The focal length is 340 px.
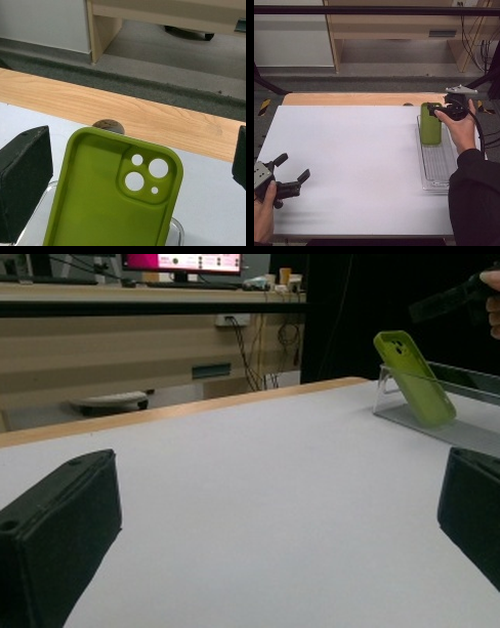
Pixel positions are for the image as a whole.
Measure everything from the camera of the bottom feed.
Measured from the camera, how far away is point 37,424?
181.7 cm

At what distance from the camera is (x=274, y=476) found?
33.2 centimetres

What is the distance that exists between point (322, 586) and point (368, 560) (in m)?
0.04

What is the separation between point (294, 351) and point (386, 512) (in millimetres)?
1619

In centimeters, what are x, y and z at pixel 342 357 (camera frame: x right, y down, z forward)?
(39.0, -35.2, 143.2)

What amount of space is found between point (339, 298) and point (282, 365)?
51.0 cm

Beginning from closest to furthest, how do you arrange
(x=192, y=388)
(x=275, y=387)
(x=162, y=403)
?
(x=275, y=387), (x=162, y=403), (x=192, y=388)

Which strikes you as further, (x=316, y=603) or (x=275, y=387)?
(x=275, y=387)

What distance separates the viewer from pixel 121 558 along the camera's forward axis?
224 millimetres

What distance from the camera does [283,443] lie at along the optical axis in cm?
40.2

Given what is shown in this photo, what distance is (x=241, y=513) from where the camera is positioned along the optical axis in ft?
0.91

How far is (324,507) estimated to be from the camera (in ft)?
0.95

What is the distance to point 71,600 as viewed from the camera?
68 millimetres

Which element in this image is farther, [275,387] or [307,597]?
[275,387]

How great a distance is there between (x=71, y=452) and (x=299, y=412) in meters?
0.30

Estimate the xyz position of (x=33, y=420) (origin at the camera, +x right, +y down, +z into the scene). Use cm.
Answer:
(-119.8, -11.7, 183.9)

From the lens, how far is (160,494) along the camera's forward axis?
292 millimetres
